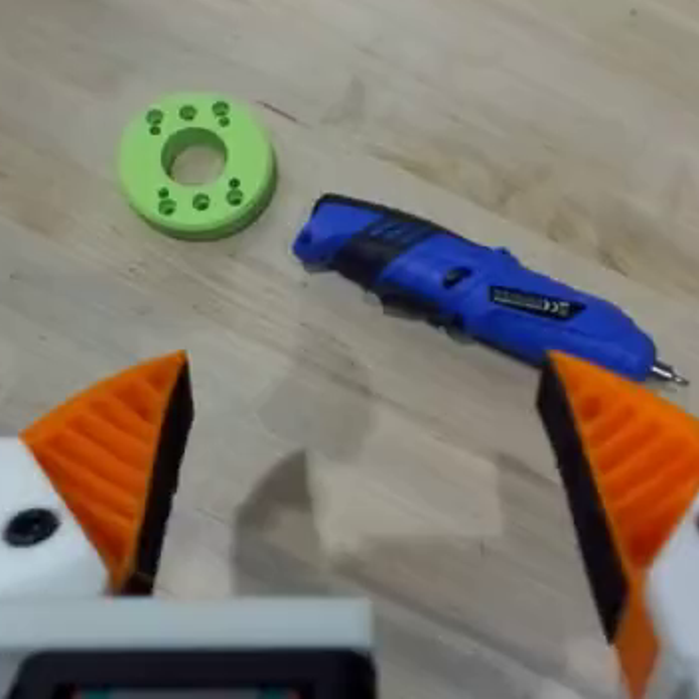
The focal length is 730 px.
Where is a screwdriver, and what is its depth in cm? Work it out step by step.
Position in the image: (471, 300)
Edges: (303, 227), (662, 361)
Apparent size = √((662 − 303)² + (361 − 227)²) = 383 px
Physical size ≈ 20.5 cm
Distance = focal length × physical size ÷ apparent size = 730 × 20.5 ÷ 383 = 39.1 cm
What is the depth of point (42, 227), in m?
0.42
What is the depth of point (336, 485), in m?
0.40
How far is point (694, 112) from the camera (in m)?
0.47
